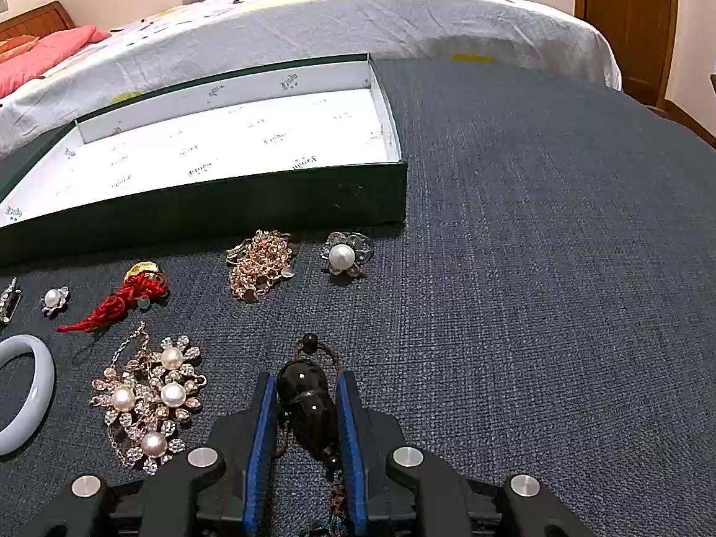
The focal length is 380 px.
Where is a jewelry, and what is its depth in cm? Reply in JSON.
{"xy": [260, 261], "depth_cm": 17.2}
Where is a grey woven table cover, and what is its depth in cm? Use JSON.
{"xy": [580, 308], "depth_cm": 13.6}
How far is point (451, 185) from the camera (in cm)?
20.4
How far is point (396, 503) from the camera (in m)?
0.06
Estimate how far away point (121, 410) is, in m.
0.12
